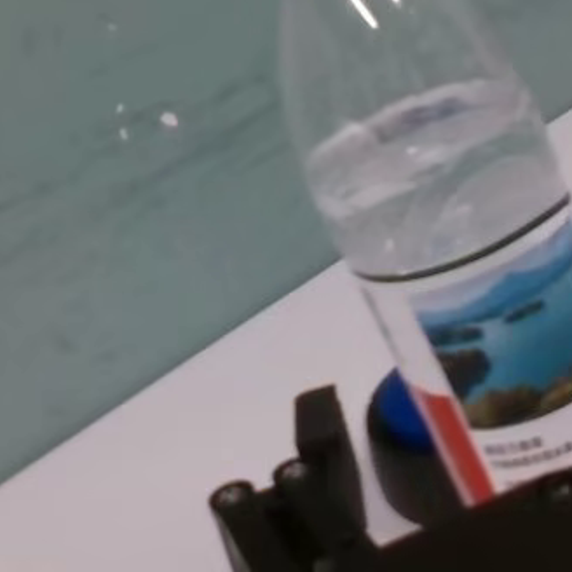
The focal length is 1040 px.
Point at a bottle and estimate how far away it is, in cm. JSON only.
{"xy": [419, 136], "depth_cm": 24.7}
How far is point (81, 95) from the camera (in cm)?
54.7
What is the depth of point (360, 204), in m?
0.256
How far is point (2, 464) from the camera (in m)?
0.547
